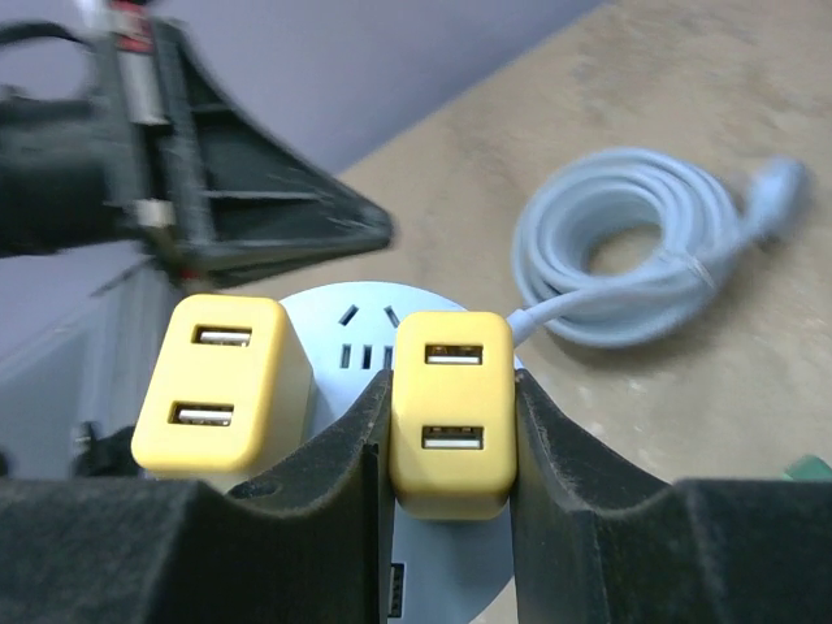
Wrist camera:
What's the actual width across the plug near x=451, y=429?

Roughly 2.4 cm.

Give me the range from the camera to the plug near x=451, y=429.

Roughly 11.3 cm.

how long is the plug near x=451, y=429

Roughly 4.3 cm.

